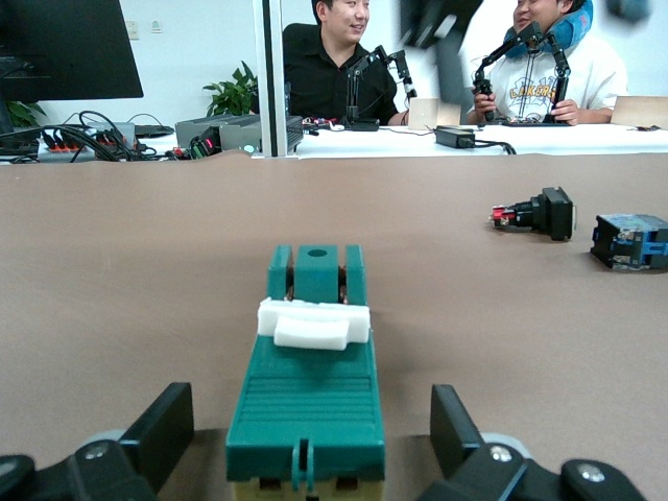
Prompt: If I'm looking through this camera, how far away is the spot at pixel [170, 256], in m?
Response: Maybe 0.301 m.

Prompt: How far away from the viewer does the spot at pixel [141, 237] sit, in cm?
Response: 33.9 cm, roughly.

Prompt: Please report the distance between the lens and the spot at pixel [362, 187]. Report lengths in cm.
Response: Depth: 49.5 cm.

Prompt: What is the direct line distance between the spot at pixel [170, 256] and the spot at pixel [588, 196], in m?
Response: Just about 0.439 m.

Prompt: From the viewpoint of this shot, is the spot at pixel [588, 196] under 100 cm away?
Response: Yes

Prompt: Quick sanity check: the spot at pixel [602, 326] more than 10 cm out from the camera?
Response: Yes

